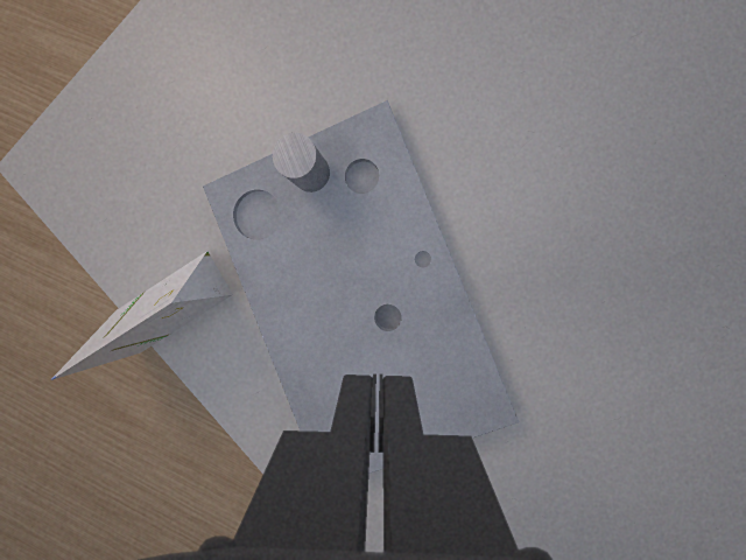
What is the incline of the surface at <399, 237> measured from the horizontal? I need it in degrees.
0
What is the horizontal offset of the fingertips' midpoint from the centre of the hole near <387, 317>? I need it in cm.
1.5
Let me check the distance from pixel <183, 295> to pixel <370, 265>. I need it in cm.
9.7
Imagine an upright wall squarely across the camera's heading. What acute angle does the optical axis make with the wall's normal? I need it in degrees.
84
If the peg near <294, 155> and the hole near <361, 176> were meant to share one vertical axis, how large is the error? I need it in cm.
3.0
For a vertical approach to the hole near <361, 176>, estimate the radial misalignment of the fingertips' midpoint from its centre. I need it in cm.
9.6
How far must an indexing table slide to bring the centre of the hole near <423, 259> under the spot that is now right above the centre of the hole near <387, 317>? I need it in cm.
3.9
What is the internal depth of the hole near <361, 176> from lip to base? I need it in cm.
0.5
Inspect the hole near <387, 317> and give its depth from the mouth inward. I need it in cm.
0.8
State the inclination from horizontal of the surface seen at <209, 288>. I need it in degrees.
90
